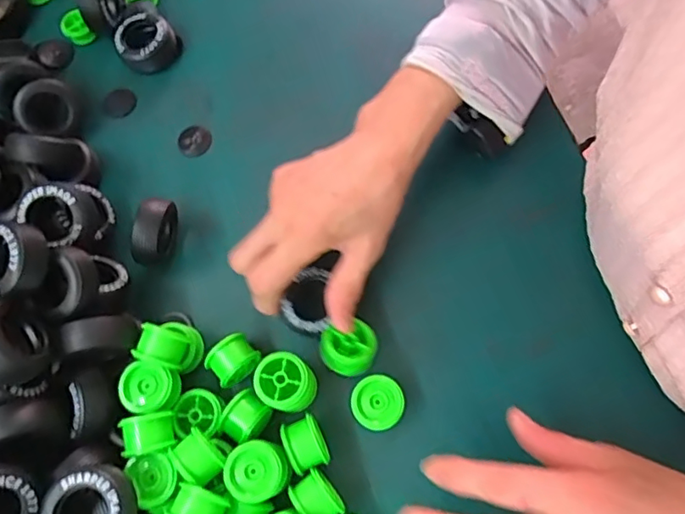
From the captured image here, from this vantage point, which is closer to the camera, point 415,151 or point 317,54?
point 415,151

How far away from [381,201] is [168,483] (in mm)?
219

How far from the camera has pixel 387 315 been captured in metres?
0.413

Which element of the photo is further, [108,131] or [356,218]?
[108,131]

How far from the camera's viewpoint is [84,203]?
390 millimetres

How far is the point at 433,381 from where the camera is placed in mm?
395

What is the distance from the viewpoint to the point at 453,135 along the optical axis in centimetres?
42.2

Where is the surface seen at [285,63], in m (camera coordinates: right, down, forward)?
(-0.051, -0.171, 0.489)

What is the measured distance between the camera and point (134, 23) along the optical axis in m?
0.482

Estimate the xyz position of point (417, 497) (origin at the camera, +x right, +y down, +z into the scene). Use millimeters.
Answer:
(49, 158, 362)

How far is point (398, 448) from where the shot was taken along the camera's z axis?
373 mm

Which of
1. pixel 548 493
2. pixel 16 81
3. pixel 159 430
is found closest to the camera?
pixel 548 493

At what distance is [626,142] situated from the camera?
0.856 ft

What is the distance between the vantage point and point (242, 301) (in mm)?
431

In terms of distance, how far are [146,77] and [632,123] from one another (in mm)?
396

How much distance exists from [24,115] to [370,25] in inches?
11.78

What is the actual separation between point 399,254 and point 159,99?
0.248m

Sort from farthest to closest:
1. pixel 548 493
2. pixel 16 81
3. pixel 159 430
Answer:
pixel 16 81, pixel 159 430, pixel 548 493

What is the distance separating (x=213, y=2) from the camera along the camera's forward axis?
20.24 inches

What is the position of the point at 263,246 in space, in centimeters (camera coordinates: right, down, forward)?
(-5.2, -0.7, 36.6)

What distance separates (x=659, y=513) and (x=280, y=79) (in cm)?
41.2

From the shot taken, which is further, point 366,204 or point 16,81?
point 16,81

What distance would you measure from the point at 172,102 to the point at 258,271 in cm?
20.5
